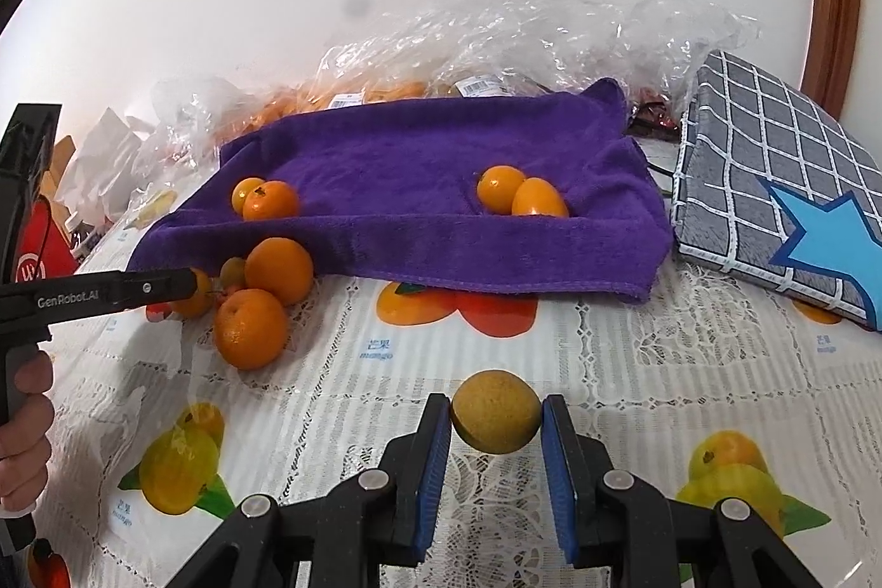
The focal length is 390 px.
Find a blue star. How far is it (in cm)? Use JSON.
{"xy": [828, 254], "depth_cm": 18.6}
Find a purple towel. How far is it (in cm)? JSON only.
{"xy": [383, 180], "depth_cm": 28.5}
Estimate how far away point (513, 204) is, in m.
0.21
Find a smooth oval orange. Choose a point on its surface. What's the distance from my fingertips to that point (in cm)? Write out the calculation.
Where the fingertips would meet: pixel (498, 414), depth ≈ 12.9 cm
Smooth oval orange: pixel (535, 197), depth ≈ 20.6 cm
Ahead = object depth - fingertip depth = 20.6 - 12.9 = 7.7 cm
Right of the fingertips ≈ 2.1 cm
Down from the fingertips ≈ -9.6 cm
Total distance = sqrt(ahead^2 + right^2 + down^2) = sqrt(7.7^2 + 2.1^2 + (-9.6)^2) = 12.5 cm
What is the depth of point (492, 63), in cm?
35.3
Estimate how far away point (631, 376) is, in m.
0.17
